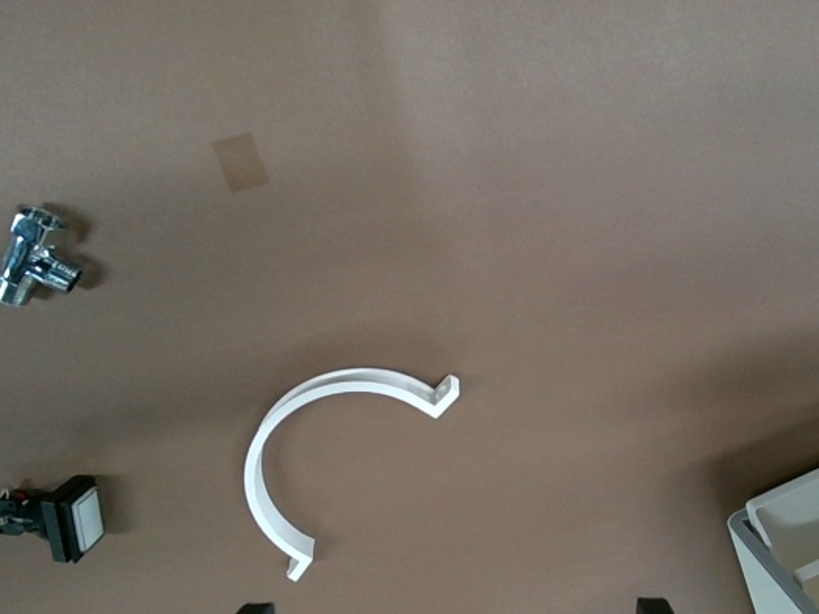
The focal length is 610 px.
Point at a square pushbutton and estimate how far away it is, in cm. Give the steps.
Location: (64, 519)
Endpoints: (41, 488), (56, 561)
Span in the image = sqrt((56 - 41)**2 + (561 - 488)**2) = 75 px
True span ~ 4.9 cm
Depth = focal length * true span / span in the image = 610 * 4.9 / 75 = 39.9 cm
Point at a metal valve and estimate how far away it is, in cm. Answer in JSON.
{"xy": [32, 259], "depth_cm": 34.2}
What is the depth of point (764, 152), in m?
0.404
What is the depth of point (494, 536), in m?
0.491
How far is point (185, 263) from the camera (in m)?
0.369
